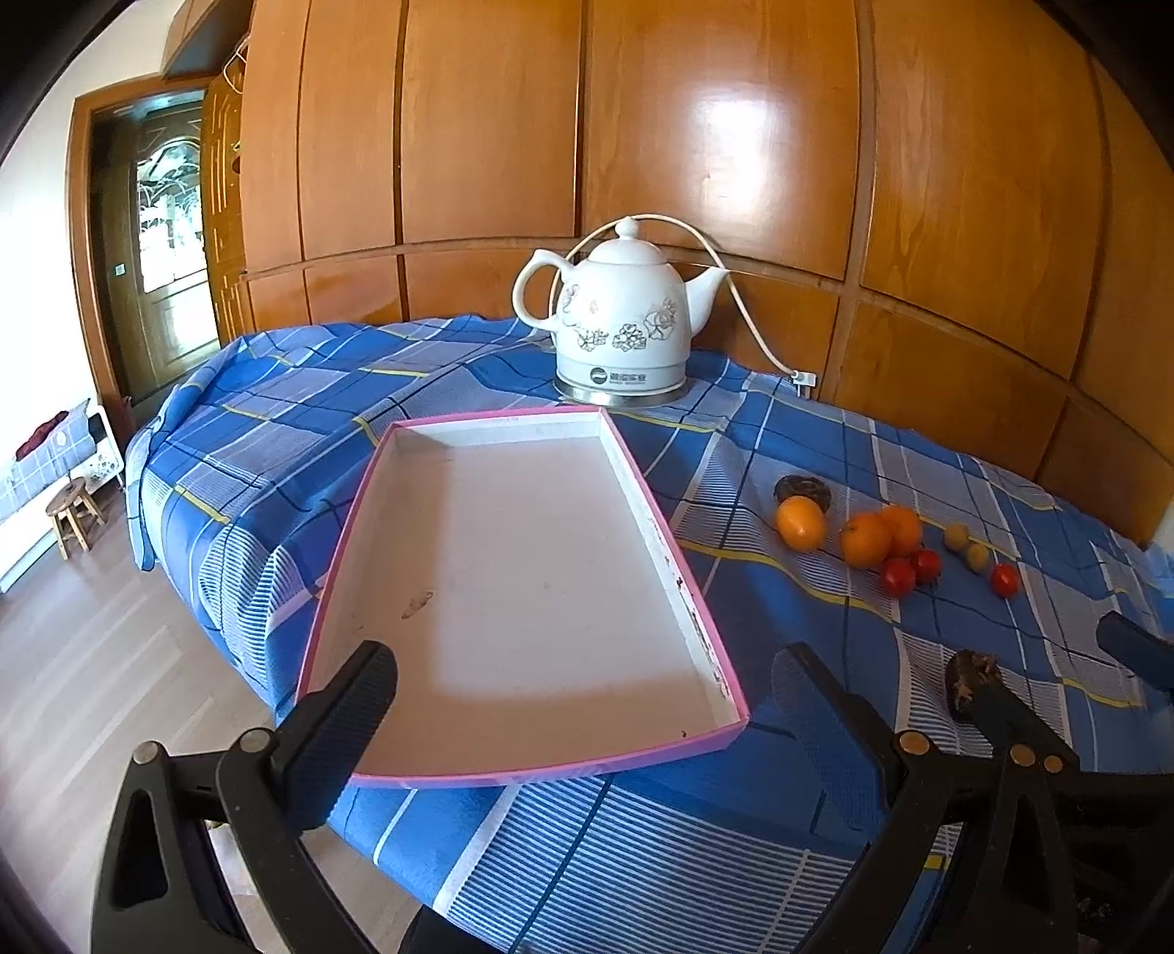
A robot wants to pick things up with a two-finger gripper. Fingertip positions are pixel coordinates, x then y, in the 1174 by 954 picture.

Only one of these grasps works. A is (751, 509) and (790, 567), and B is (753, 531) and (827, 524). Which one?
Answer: B

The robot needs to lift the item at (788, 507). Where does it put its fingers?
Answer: [[776, 501], [827, 574]]

